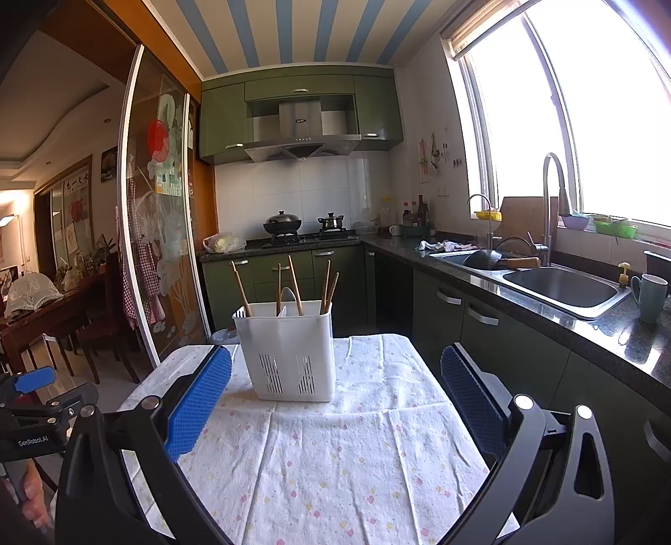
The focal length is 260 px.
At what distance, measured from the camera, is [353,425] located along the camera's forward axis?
1.079 feet

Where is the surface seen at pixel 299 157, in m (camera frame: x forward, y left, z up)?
(2.139, 0.306, 1.072)

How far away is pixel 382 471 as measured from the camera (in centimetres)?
24.2

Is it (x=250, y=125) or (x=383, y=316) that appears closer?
(x=383, y=316)

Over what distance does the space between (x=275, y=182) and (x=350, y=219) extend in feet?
2.682

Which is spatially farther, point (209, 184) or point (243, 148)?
point (209, 184)

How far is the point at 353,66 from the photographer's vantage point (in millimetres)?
1756

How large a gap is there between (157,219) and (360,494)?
1603 mm

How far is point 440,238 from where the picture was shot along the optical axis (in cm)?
171.7

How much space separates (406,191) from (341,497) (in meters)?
2.288

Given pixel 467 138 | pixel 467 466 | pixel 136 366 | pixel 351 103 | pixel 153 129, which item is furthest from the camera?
pixel 351 103

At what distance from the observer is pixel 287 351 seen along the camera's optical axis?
0.364 m

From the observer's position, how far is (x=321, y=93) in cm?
181.1

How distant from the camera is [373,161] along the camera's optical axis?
2391mm

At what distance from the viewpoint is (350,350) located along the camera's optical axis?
1.808 ft

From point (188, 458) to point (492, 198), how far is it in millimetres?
1806

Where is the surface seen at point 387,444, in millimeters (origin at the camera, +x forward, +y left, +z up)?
(288, -72, -223)

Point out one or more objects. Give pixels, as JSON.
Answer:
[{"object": "sink", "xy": [562, 289]}]
